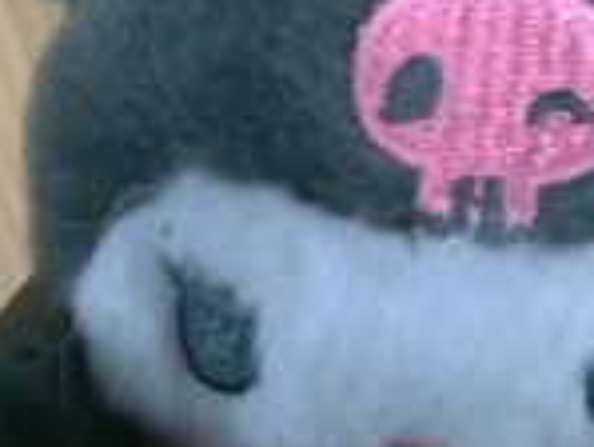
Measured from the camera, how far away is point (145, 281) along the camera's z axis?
0.224ft

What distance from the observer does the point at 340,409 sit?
0.219ft

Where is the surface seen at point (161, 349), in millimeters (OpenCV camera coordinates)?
(-11, 10, 70)

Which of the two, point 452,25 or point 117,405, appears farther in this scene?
point 117,405

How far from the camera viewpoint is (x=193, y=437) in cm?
7.4

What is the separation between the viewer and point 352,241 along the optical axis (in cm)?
6.2

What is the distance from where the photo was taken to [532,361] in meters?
0.06

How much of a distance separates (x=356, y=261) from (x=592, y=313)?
0.057 feet

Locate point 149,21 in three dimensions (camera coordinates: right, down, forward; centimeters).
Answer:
(-1.0, -1.4, 6.1)

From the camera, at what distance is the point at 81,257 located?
0.07 m

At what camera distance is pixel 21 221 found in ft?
0.96

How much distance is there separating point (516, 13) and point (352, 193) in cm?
1.6

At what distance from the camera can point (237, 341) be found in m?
0.07

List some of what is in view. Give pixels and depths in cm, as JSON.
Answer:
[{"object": "small plush doll", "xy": [456, 229], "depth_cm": 6.1}]

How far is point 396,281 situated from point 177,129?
0.063 ft

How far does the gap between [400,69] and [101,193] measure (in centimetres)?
2.5
